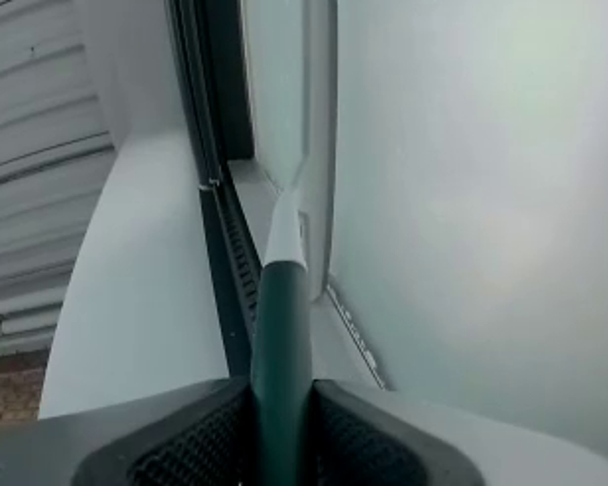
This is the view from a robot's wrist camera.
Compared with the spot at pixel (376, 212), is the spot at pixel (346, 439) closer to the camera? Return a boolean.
True

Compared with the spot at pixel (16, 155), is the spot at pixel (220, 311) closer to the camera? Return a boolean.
True

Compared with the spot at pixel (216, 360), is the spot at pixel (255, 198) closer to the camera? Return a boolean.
False

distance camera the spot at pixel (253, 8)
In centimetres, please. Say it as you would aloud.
Thirty-two centimetres.

